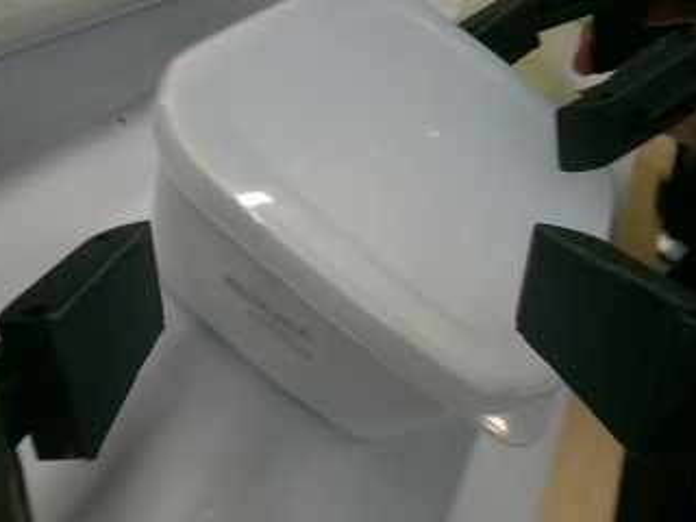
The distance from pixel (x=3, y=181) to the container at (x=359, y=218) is 11.3 centimeters.
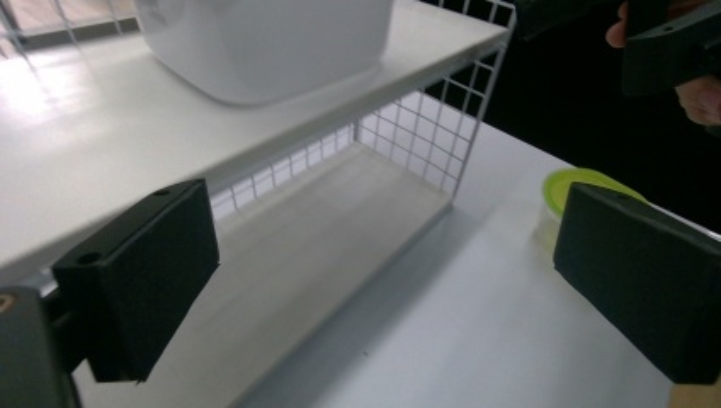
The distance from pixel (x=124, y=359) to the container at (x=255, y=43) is 13.1 centimeters.
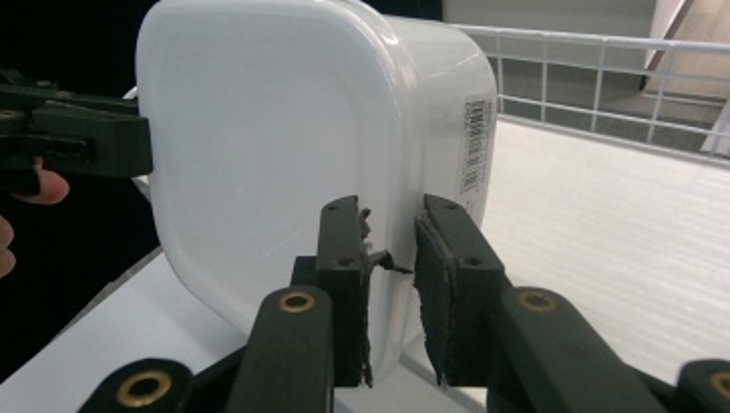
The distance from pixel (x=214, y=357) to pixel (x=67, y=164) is 31.8 centimeters.
